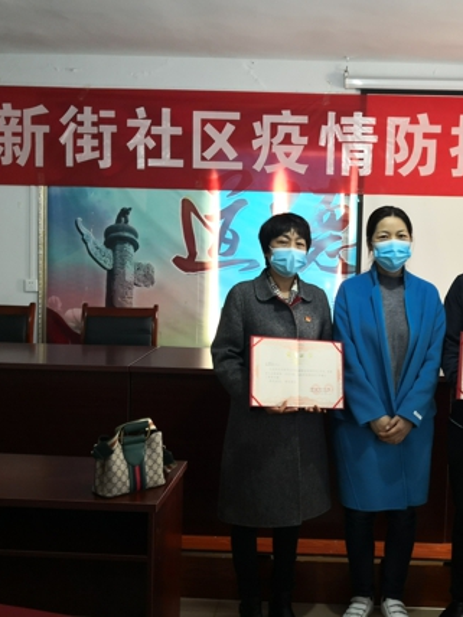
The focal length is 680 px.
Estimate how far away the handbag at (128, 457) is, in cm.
196.1
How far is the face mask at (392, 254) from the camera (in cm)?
263.0
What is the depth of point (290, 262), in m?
2.54
